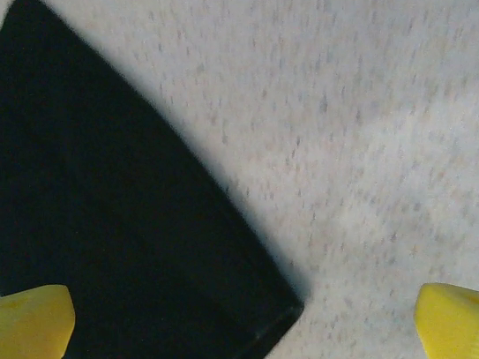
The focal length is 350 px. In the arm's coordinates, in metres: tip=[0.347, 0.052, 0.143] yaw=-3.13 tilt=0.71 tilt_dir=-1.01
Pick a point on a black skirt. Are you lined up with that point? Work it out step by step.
Black skirt: pixel (82, 194)
Going straight down, the gripper lands at: (331, 253)
Error right in the image ~ -0.201 m
Error up in the image ~ 0.043 m
Image right, in the arm's axes = (cos(yaw), sin(yaw)) = (cos(-3.13), sin(-3.13)) = (-1.000, -0.012)
Image up, in the arm's axes = (-sin(yaw), cos(yaw)) = (0.012, -1.000)
Move = error right * image right + error up * image up = -0.201 * (-1.000, -0.012) + 0.043 * (0.012, -1.000) = (0.202, -0.041) m
Goal = tip + move = (0.347, 0.052) + (0.202, -0.041) = (0.549, 0.011) m
Length of the move = sqrt(0.202**2 + (-0.041)**2) = 0.206 m
Lined up (within 0.02 m)? 0.206 >= 0.02, so no
